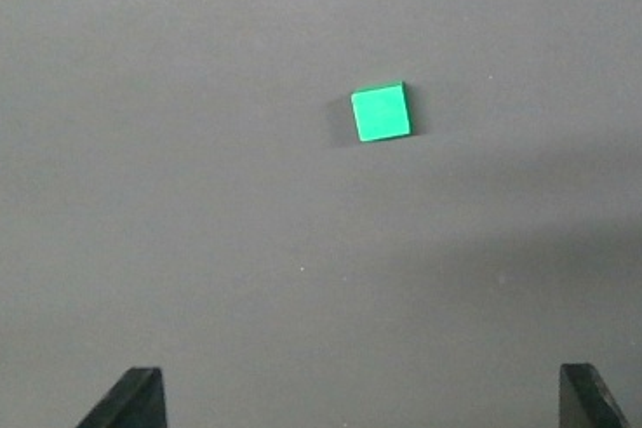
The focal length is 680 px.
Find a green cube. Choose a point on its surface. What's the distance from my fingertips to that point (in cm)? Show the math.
Where the fingertips would meet: at (365, 410), depth ≈ 16.4 cm
Green cube: at (380, 112), depth ≈ 48.7 cm
Forward = object depth - fingertip depth = 48.7 - 16.4 = 32.3 cm
Right of the fingertips ≈ -0.9 cm
Down from the fingertips ≈ -9.3 cm
Total distance = √(forward² + right² + down²) = √(32.3² + (-0.9)² + (-9.3)²) = 33.6 cm
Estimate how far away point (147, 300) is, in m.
0.549
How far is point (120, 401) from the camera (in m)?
0.132
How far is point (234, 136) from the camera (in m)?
0.523
